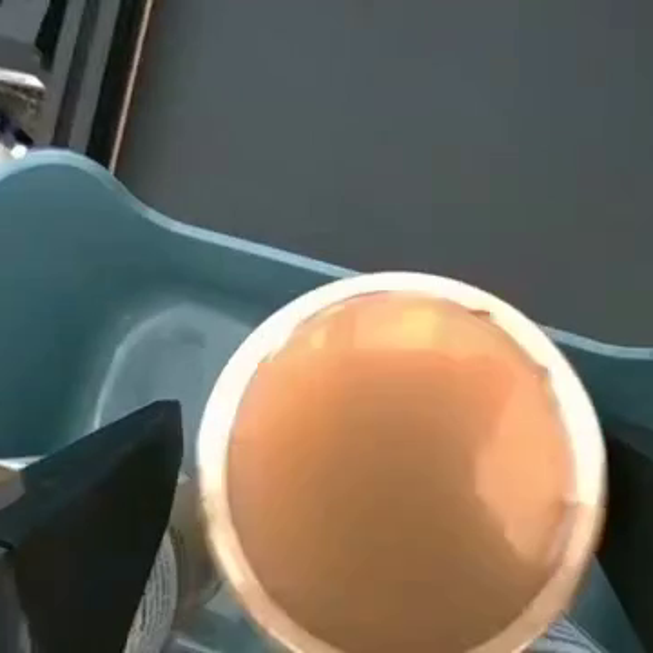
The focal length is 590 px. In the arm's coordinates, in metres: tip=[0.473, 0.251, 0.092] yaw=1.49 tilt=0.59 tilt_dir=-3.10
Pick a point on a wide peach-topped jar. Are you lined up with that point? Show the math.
Wide peach-topped jar: pixel (398, 461)
Going straight down, the gripper lands at: (374, 434)
Gap right in the picture: about 0.004 m
Gap up in the picture: about -0.006 m
Picture right, in the arm's axes = (cos(yaw), sin(yaw)) = (cos(1.49), sin(1.49)) = (0.081, 0.997)
Picture up, in the arm's axes = (-sin(yaw), cos(yaw)) = (-0.997, 0.081)
Move = gap right * picture right + gap up * picture up = 0.004 * (0.081, 0.997) + (-0.006) * (-0.997, 0.081) = (0.006, 0.004) m
Target = tip + move = (0.473, 0.251) + (0.006, 0.004) = (0.479, 0.255) m
Length of the move = sqrt(0.006^2 + 0.004^2) = 0.007 m
Lined up (within 0.02 m)? 0.007 < 0.02, so yes
